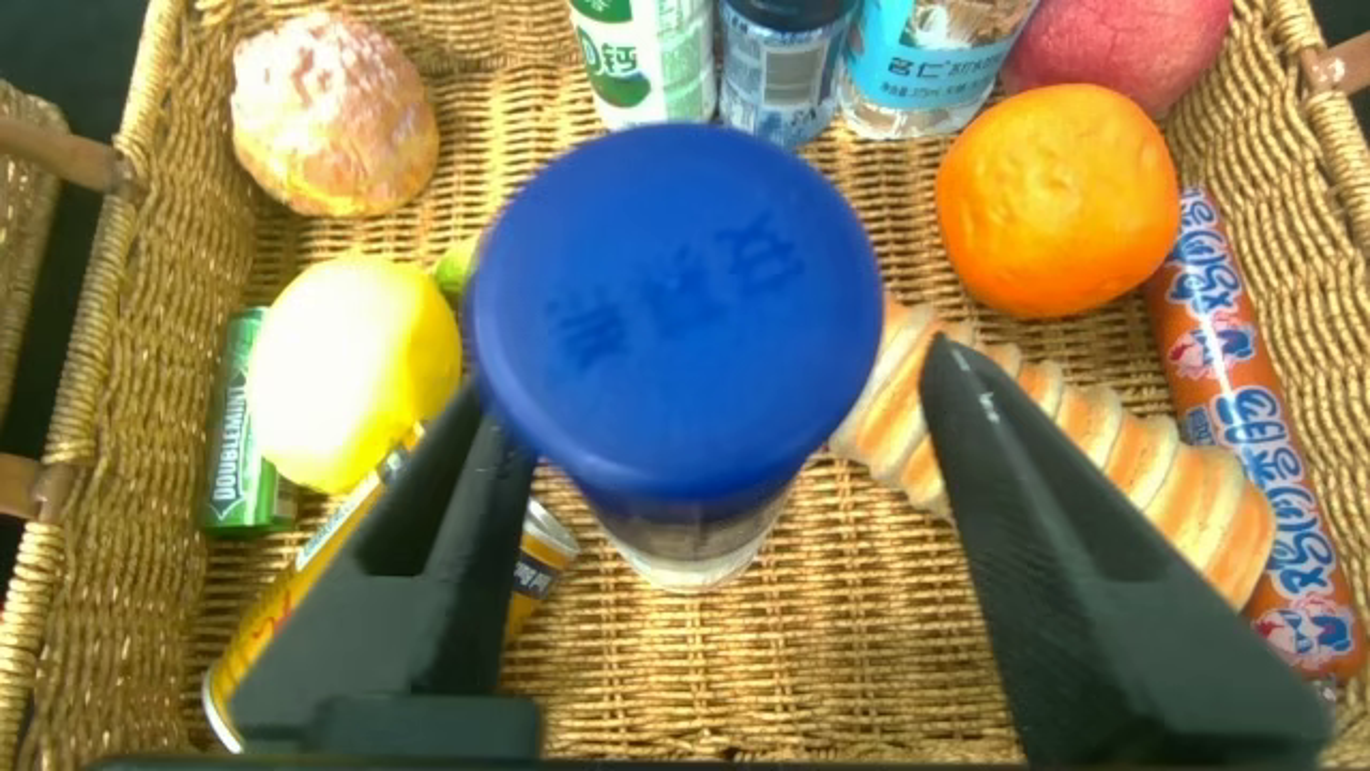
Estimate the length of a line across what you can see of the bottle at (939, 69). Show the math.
True size ≈ 5.6 cm
Endpoints: (840, 69), (998, 69)
Size in pixels = 998 - 840 = 158 px
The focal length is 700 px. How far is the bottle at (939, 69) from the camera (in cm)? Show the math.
Distance from the camera = focal length × true size / size in pixels = 700 × 5.6 / 158 = 24.8 cm
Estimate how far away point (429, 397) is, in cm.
22.8
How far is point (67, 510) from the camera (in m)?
0.200
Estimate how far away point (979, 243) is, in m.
0.226
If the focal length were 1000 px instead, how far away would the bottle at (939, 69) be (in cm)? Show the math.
Distance from the camera = focal length × true size / size in pixels = 1000 × 5.6 / 158 = 35.4 cm
